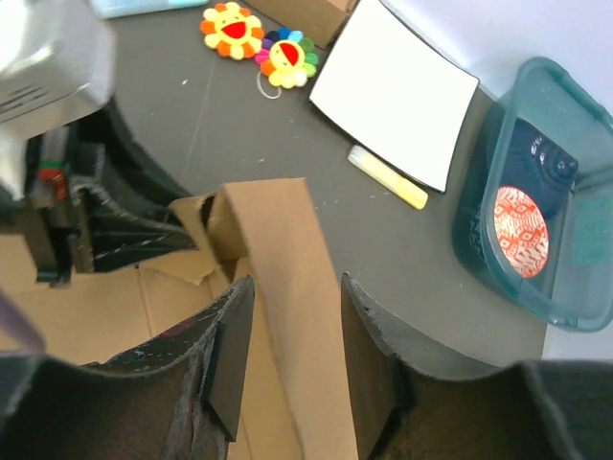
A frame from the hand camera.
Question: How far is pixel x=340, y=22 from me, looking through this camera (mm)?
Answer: Around 435 millimetres.

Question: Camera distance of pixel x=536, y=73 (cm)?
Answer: Around 53.2 centimetres.

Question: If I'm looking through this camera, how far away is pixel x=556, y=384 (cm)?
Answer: Around 3.2 centimetres.

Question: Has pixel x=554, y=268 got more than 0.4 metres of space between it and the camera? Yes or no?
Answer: Yes.

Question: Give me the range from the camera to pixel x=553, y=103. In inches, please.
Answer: Around 22.6 inches.

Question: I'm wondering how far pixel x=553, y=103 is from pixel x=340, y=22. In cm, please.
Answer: Around 37.2 centimetres.

